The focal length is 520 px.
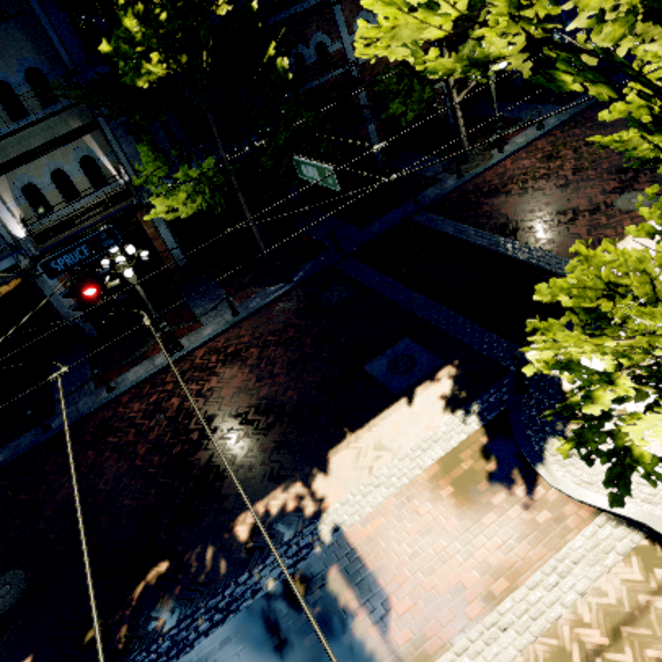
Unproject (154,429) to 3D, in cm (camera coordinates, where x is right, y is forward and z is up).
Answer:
(-459, 1345, -251)

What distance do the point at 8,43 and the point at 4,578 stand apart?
46.1 feet

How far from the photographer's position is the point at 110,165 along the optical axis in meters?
16.8

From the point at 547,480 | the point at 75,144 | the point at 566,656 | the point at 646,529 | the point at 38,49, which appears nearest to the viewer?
the point at 566,656

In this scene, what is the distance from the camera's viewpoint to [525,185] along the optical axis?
16.9m

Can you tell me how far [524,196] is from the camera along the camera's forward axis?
647 inches

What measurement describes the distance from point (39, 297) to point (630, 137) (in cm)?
1777

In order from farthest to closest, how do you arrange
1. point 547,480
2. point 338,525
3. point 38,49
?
point 38,49 > point 338,525 > point 547,480

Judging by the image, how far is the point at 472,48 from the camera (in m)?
17.1

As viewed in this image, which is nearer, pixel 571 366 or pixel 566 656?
pixel 571 366

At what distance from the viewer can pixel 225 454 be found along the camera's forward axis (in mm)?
11939

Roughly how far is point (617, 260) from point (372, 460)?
5.89 m

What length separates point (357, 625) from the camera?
823 centimetres

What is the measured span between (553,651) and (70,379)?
14881 mm

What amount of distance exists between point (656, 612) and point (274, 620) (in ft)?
18.0

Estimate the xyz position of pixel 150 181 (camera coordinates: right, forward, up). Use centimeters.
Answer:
(-526, 1480, 437)

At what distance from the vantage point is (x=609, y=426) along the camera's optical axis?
9.44m

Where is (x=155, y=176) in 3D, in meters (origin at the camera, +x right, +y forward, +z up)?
(-5.09, 14.73, 4.49)

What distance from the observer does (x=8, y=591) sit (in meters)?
10.9

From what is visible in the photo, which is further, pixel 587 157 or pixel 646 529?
pixel 587 157

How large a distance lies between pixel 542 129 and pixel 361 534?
655 inches

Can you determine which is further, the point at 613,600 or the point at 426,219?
the point at 426,219

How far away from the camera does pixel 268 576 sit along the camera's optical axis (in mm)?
9304
